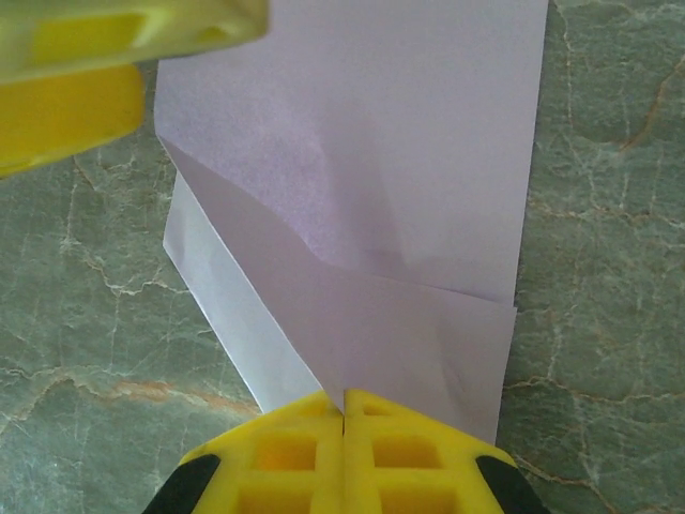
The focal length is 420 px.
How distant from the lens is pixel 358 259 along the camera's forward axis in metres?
0.108

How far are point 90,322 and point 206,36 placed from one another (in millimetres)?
111

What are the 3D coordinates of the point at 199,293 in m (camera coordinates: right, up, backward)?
(-0.042, -0.012, -0.119)

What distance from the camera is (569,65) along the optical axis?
9.9 centimetres

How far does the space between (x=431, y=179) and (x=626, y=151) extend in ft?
0.144

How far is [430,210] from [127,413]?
4.12 inches

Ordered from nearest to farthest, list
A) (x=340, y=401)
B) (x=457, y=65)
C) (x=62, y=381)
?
(x=340, y=401) < (x=457, y=65) < (x=62, y=381)

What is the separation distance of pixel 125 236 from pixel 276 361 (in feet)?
0.204

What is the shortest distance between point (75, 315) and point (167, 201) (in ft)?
0.155

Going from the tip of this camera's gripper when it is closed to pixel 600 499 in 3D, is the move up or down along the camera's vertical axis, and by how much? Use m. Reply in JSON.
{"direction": "down", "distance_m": 0.018}

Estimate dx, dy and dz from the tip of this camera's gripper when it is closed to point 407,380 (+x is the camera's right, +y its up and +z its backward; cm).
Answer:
(1.4, 0.5, -0.7)

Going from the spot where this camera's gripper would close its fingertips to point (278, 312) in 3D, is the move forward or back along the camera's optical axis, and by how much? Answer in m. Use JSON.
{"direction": "forward", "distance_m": 0.019}

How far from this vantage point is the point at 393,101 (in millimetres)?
109

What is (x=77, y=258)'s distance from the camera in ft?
0.432

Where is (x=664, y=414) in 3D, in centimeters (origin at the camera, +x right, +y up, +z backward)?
(6.7, -3.4, -8.8)

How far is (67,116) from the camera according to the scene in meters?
0.088

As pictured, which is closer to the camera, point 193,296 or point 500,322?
point 500,322

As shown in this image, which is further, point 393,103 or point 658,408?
point 393,103

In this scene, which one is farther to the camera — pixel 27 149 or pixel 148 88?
pixel 148 88

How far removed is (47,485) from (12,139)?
0.107 meters

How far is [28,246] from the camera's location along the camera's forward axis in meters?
0.137

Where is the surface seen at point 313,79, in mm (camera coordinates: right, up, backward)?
(-9, 48, -115)

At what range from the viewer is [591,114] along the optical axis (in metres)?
0.097

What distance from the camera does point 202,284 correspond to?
4.68 inches

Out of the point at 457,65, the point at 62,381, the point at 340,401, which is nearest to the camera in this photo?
the point at 340,401

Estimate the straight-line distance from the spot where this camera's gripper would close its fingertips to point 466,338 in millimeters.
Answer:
32

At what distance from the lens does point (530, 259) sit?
0.097 meters
